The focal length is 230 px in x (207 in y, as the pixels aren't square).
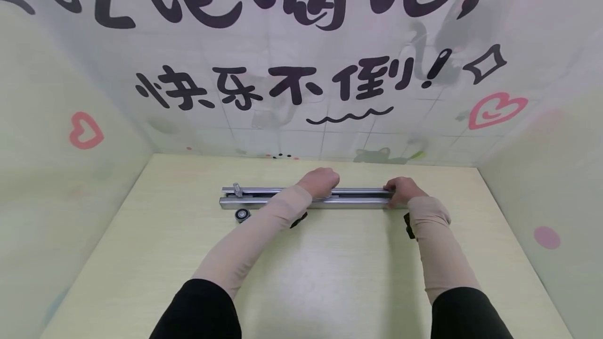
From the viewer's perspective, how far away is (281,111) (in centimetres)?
52.4

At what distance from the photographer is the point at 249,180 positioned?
0.621 m

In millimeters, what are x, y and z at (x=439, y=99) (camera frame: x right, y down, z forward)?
(285, -166, 497)

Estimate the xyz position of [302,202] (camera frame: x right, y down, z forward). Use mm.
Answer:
(-13, 67, 393)

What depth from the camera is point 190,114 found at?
0.532m

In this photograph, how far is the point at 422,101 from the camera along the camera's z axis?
50.1 centimetres

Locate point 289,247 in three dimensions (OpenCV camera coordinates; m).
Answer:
(-0.047, 0.201, 0.512)

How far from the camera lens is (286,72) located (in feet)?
1.434

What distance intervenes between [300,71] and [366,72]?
0.418 feet

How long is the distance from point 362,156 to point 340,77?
0.291 m

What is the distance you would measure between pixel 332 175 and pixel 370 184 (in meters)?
0.349

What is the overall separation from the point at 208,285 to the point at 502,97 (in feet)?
2.198

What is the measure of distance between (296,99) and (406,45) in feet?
0.765

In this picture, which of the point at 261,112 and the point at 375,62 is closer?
the point at 375,62

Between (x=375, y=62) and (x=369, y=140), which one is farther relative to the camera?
(x=369, y=140)

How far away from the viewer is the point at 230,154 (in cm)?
67.8

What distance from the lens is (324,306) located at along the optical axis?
17.54 inches

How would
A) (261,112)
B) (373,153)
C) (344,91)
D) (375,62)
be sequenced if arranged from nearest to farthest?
(375,62)
(344,91)
(261,112)
(373,153)

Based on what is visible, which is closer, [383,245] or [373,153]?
[383,245]

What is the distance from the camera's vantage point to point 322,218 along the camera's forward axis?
1.869 feet

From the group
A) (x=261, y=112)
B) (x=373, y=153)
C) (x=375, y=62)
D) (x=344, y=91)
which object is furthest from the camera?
(x=373, y=153)

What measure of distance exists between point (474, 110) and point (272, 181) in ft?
1.731

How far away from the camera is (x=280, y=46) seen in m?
0.399
